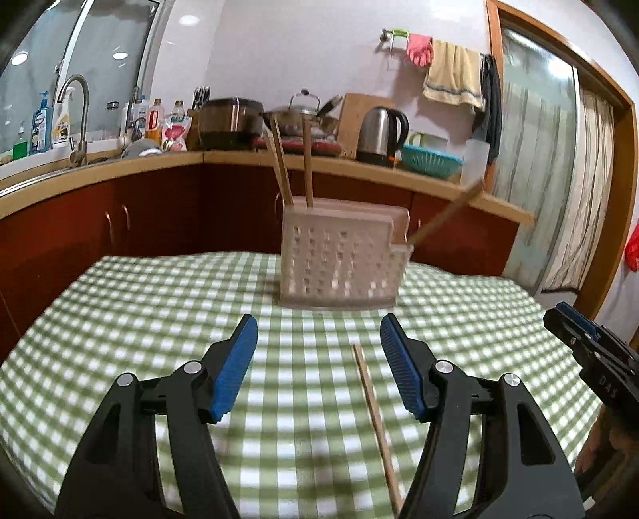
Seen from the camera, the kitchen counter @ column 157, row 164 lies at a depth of 56.8 centimetres.
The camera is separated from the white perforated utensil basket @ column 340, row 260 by 31.3 centimetres.
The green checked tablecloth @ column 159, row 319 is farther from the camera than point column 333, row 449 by 10.9 centimetres.
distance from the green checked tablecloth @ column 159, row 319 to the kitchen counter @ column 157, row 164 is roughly 53.1 centimetres
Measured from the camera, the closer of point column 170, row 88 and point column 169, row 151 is point column 169, row 151.
